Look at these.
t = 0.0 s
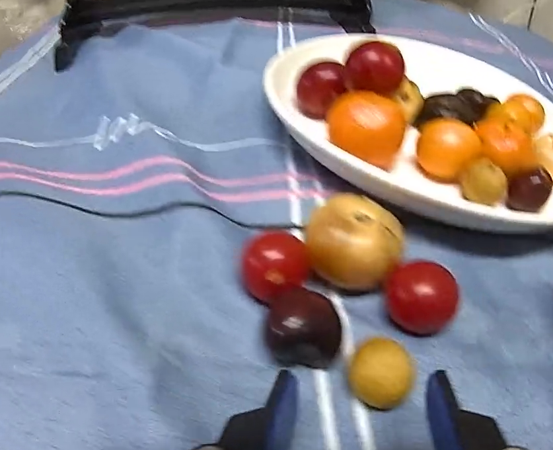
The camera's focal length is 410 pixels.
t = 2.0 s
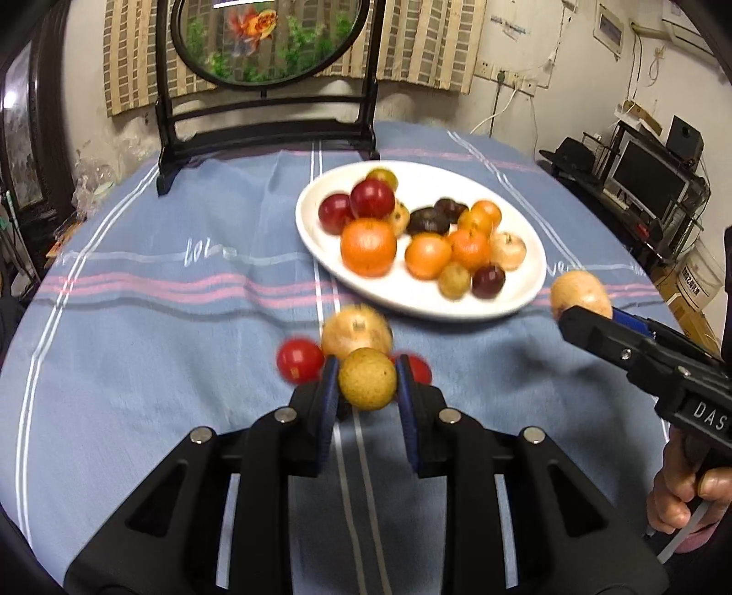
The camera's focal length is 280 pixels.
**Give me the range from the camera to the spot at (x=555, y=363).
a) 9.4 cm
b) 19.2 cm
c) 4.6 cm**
b)

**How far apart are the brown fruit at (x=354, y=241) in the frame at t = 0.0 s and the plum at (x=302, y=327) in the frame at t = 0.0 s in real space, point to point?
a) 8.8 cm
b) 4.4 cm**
b)

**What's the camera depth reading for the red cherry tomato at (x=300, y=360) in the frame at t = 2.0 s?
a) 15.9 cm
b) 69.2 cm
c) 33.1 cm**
a)

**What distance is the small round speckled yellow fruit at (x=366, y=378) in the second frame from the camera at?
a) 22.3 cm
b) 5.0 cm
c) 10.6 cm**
c)

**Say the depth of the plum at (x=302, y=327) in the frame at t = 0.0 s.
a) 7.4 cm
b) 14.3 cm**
b)

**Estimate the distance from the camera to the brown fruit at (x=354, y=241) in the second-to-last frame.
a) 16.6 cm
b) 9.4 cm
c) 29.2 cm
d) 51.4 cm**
a)

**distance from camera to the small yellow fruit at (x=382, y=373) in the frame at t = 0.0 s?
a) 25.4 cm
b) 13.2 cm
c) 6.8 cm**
b)

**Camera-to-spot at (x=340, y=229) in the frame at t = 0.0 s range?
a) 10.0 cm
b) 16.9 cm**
b)

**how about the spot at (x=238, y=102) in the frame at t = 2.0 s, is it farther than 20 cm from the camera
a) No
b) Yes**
b)

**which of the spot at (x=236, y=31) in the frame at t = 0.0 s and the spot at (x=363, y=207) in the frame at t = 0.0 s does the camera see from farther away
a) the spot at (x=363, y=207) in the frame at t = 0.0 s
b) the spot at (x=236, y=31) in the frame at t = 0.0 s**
b)

